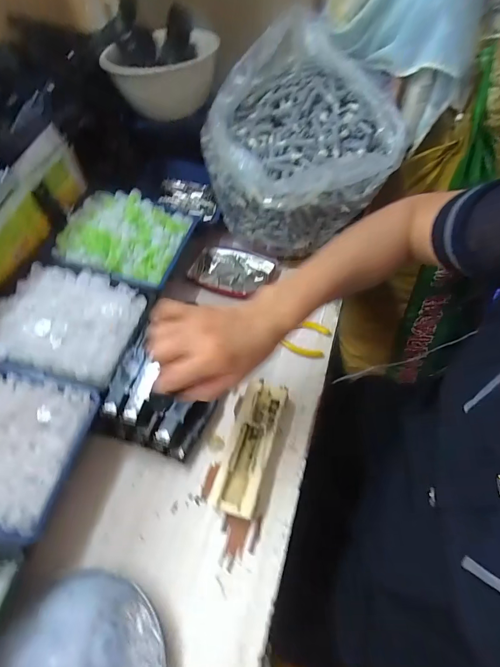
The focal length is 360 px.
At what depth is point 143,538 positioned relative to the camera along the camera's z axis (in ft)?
1.17

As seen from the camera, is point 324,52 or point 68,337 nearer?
point 68,337

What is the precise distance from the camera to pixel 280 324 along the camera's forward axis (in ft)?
1.05

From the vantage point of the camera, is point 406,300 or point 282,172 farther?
point 406,300

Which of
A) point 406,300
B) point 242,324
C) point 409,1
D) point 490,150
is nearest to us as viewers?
point 242,324

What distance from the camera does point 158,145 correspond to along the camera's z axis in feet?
1.89

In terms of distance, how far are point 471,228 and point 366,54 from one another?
0.34 m

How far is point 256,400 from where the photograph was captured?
1.359 feet

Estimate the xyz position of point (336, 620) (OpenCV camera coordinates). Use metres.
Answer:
(0.095, 0.316, 0.396)

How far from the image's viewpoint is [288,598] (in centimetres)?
41.2

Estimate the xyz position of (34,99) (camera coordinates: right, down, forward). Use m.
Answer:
(-0.268, -0.291, 0.459)

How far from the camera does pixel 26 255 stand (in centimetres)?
47.6

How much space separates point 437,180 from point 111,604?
0.61 metres

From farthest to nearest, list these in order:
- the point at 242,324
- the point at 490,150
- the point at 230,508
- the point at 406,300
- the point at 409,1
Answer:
the point at 406,300, the point at 490,150, the point at 409,1, the point at 230,508, the point at 242,324

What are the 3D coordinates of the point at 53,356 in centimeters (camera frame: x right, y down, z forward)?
(-21.6, 2.6, 39.9)

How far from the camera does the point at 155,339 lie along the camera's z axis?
1.012 feet

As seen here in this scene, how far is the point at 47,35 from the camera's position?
56.6 cm

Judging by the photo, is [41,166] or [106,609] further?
[41,166]

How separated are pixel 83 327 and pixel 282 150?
0.34 meters

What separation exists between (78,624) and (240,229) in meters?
0.48

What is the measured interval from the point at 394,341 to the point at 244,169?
1.633 feet

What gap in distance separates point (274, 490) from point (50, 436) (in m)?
0.23

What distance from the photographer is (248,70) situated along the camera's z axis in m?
0.51
